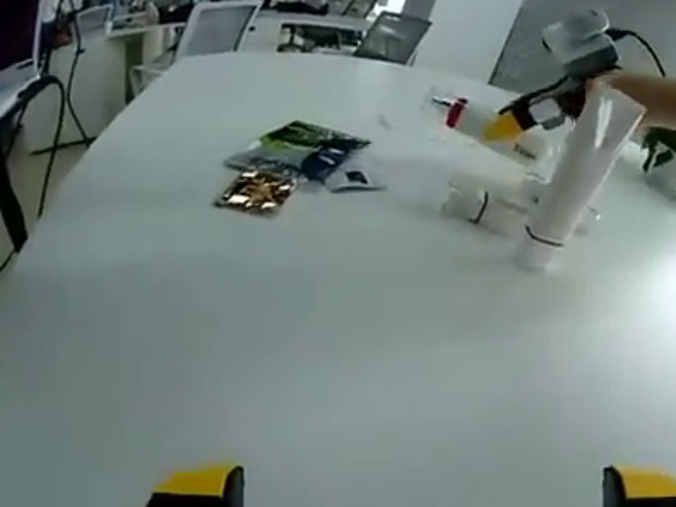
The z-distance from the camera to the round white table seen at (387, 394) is 19.8 cm.
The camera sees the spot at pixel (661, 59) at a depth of 157.1 cm.
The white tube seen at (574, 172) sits 24.5 cm from the camera.
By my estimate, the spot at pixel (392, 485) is 15.5 cm from the camera.
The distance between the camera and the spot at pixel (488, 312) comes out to 25.7 cm.
